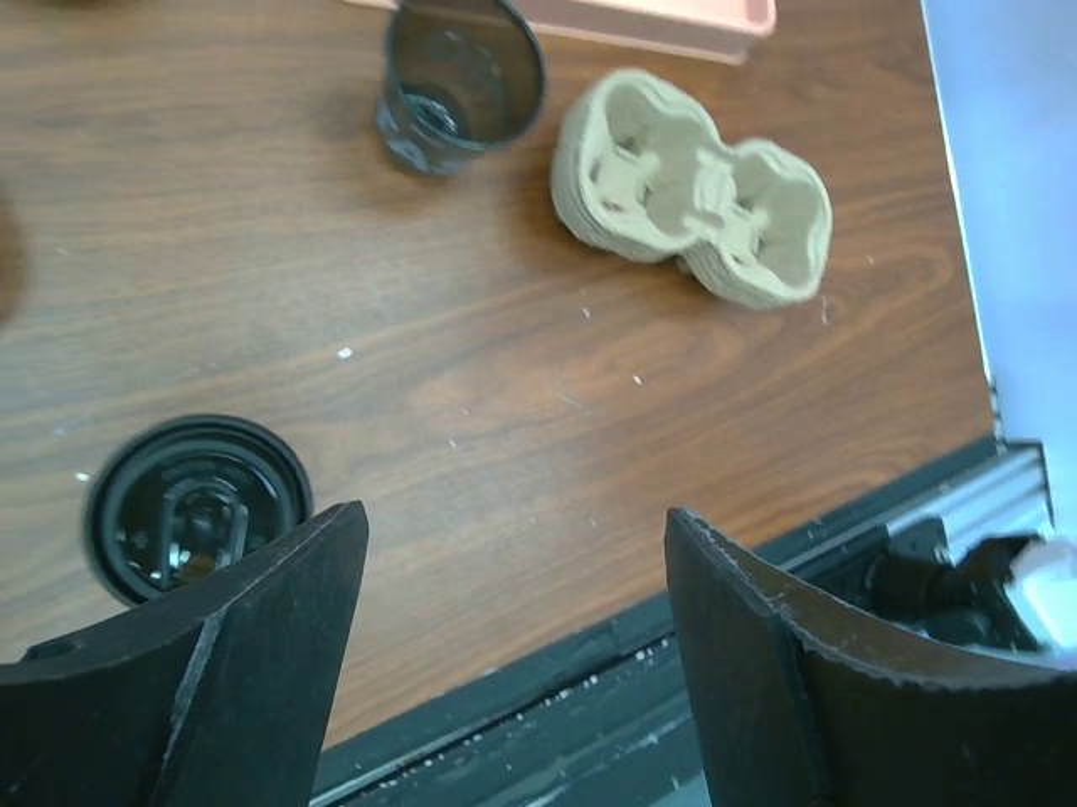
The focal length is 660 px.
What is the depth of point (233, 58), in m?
0.376
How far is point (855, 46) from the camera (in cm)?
61.6
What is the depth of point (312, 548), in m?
0.114
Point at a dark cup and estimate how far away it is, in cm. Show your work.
Pixel: (465, 68)
Endpoints: (384, 87), (544, 87)
Size in the image = 544 - 384 = 160 px
True size: about 8.8 cm
Depth = focal length * true size / size in the image = 660 * 8.8 / 160 = 36.3 cm
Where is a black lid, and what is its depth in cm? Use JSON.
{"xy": [204, 488], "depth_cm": 27.2}
